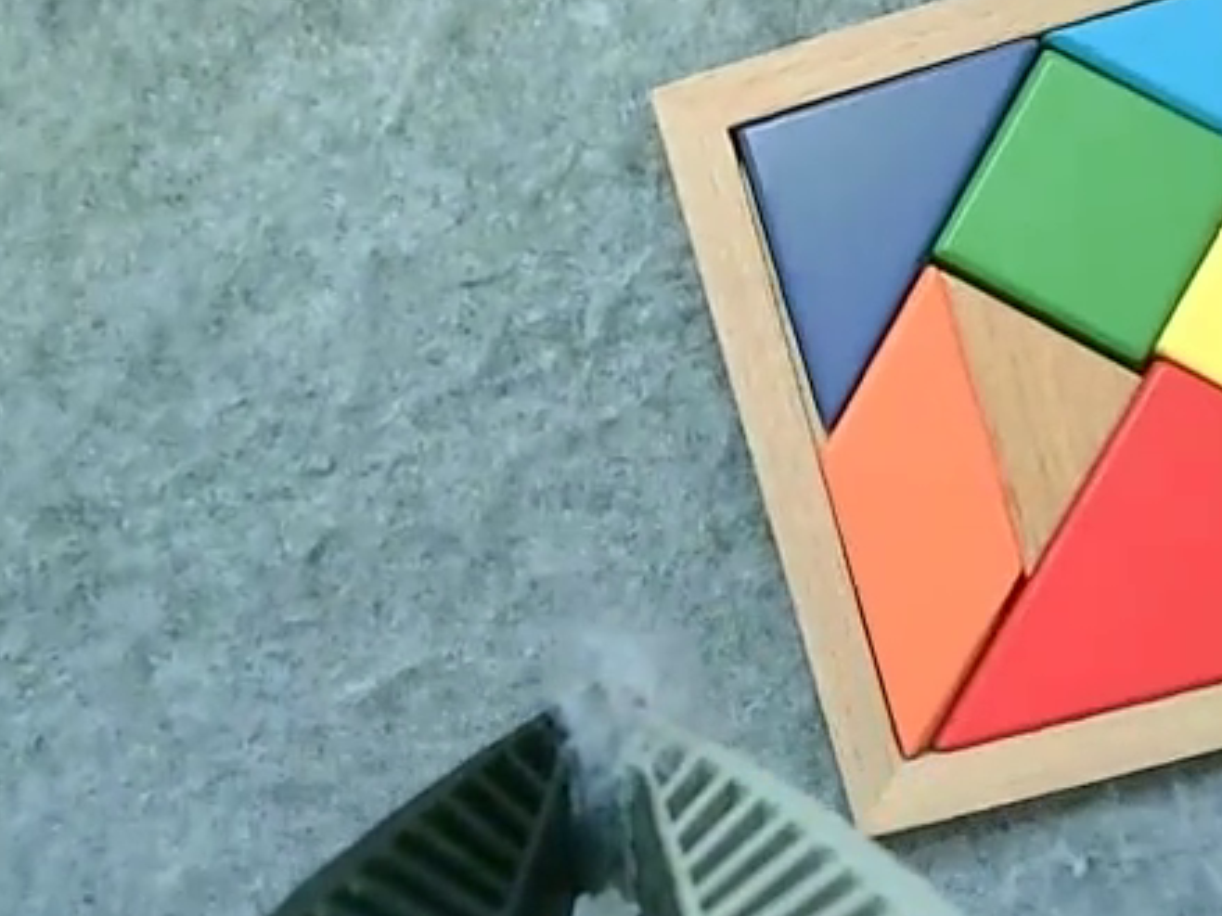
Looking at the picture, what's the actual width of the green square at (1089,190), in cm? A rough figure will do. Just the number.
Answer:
3
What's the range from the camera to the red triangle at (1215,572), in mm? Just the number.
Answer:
185
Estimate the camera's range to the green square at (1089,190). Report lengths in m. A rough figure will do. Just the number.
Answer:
0.19
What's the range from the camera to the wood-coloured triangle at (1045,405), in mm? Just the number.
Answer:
187
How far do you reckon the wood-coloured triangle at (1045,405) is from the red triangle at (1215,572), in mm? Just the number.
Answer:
35
